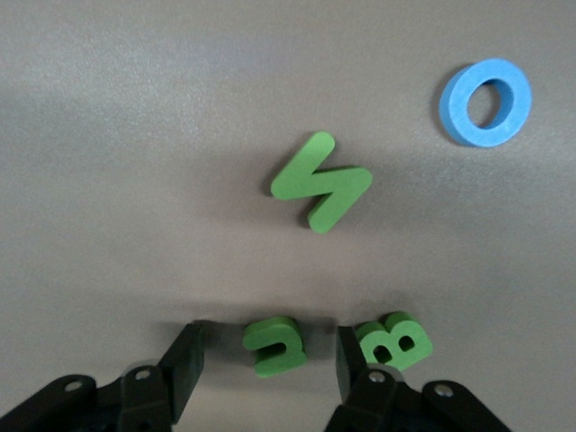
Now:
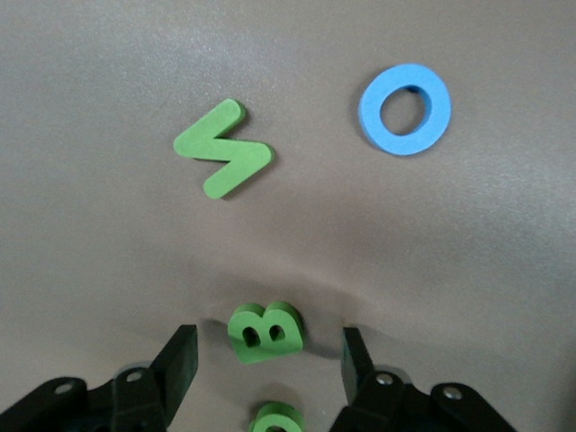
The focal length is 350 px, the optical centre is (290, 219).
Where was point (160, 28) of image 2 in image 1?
[227, 76]
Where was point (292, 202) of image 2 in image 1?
[391, 215]
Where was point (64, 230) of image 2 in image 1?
[163, 305]
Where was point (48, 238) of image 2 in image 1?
[147, 318]
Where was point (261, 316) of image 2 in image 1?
[387, 332]
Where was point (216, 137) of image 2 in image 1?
[314, 172]
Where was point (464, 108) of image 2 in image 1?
[535, 88]
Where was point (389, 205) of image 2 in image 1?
[482, 195]
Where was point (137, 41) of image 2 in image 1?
[205, 95]
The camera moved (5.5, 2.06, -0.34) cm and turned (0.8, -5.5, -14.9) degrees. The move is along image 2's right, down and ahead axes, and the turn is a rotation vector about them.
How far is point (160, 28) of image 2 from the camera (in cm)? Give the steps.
Match in image 1: (227, 76)
Lens distortion: small
Corrected for the turn = (227, 76) rotated by (-0.8, 5.5, 14.9) degrees = (299, 76)
Disparity in x = 299 - 160 = 139 px
Pixels from centre = 299 - 290 = 9 px
Depth = (focal length * move right - pixels from centre * move ahead) / disparity = (350 * 5.5 - 9 * (-0.34)) / 139 = (1925 - (-3.06)) / 139 = 1928.06 / 139 = 13.9 cm
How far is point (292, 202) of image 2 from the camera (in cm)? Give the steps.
Match in image 1: (391, 215)
Lens distortion: small
Corrected for the turn = (391, 215) rotated by (-0.8, 5.5, 14.9) degrees = (425, 251)
Disparity in x = 425 - 292 = 133 px
Pixels from centre = 425 - 290 = 135 px
Depth = (focal length * move right - pixels from centre * move ahead) / disparity = (350 * 5.5 - 135 * (-0.34)) / 133 = (1925 - (-45.9)) / 133 = 1970.9 / 133 = 14.8 cm
